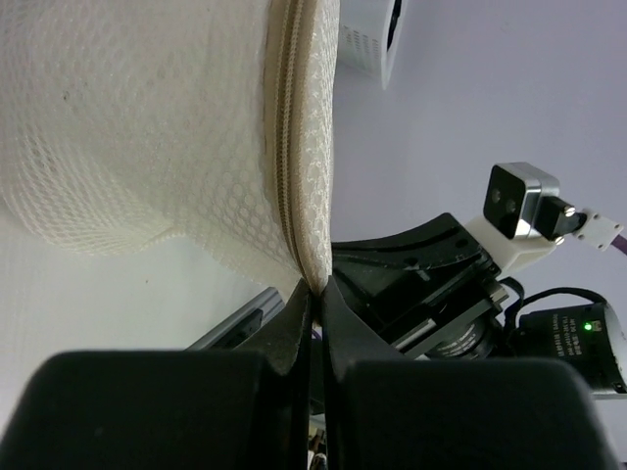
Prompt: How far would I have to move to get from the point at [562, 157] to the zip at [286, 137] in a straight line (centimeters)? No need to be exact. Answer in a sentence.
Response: I'd say 70 centimetres.

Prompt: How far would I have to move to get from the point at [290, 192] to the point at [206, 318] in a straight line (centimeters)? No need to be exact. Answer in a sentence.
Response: I'd say 33 centimetres.

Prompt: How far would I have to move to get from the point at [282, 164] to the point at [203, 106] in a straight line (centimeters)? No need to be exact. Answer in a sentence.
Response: I'd say 4 centimetres.

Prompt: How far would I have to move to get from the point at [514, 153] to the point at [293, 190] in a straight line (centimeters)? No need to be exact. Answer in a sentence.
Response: I'd say 67 centimetres.

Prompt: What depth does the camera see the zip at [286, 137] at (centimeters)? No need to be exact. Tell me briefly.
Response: 11 centimetres, roughly.

